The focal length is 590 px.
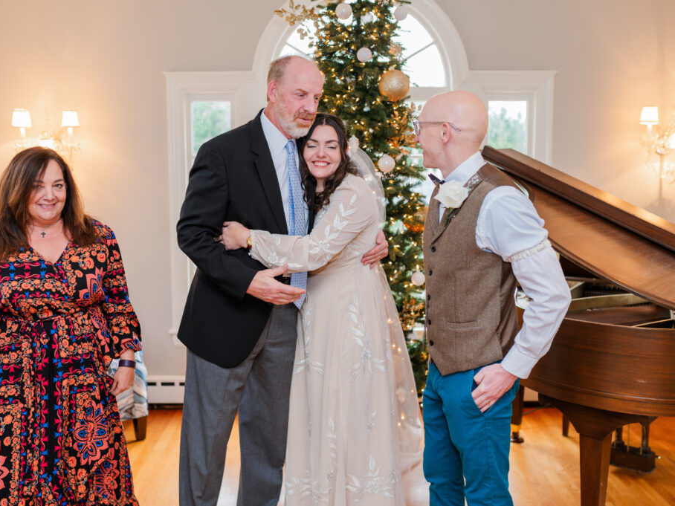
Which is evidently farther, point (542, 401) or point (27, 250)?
point (542, 401)

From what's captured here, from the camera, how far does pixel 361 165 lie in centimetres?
259

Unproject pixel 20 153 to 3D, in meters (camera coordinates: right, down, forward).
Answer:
(-1.19, -0.37, 2.21)

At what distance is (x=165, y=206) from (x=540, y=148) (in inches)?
126

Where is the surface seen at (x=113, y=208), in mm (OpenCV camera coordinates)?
(-1890, -376, 4980)

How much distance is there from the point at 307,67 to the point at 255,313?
3.13ft

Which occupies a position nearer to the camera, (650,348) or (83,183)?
(650,348)

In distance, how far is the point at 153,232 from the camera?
501cm

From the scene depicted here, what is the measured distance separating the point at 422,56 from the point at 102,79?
8.89 ft

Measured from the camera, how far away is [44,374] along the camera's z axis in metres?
2.14

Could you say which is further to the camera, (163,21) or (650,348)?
(163,21)

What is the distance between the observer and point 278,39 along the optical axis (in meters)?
4.92

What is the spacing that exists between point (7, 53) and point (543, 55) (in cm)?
442

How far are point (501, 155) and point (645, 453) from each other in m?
2.13

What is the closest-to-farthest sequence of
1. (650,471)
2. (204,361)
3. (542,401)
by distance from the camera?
(204,361)
(542,401)
(650,471)

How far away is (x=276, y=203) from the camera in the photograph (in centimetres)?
226

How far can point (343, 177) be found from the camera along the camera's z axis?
7.76ft

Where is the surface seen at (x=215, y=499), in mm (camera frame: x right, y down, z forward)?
(-490, 995, 2387)

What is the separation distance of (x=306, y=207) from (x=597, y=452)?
1626 millimetres

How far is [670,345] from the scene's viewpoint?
240 centimetres

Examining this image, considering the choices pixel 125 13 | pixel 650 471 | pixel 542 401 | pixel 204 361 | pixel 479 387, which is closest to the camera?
pixel 479 387

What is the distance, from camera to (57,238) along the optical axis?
87.9 inches

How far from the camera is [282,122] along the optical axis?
2.28m
